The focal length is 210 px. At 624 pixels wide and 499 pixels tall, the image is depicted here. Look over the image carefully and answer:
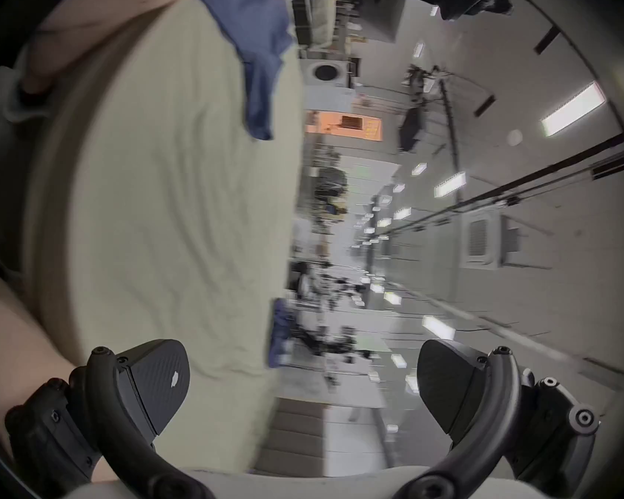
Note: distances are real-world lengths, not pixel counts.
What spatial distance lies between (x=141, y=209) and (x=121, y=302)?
0.097 m

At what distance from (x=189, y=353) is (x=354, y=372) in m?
4.077

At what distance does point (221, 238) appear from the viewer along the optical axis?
35.8 cm

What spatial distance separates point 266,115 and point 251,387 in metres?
0.872

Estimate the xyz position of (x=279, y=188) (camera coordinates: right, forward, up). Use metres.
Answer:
(-0.113, 0.716, 0.214)

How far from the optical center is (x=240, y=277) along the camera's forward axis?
48.6cm

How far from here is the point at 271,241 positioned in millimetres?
740

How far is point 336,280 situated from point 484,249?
299.5 cm

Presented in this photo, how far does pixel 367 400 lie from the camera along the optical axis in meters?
2.629

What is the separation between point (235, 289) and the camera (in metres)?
0.462

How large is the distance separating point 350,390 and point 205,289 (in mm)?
3519

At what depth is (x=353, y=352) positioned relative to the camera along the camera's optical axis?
8.961ft

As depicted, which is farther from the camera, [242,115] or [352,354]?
[352,354]

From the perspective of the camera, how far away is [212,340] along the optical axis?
1.191 ft

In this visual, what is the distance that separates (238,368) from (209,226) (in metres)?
0.446

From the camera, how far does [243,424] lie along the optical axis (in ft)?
1.882

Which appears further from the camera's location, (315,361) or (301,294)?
(301,294)

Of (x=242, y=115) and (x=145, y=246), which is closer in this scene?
(x=145, y=246)

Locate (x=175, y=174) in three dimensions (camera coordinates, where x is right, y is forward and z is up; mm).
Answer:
(-160, 203, 88)

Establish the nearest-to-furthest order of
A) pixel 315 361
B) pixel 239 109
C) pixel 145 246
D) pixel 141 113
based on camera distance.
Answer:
1. pixel 141 113
2. pixel 145 246
3. pixel 239 109
4. pixel 315 361

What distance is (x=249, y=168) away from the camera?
16.57 inches

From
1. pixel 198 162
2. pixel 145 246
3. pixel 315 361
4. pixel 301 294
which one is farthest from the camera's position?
pixel 301 294

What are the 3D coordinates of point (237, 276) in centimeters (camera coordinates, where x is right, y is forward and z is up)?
(-17.0, 46.0, -6.3)
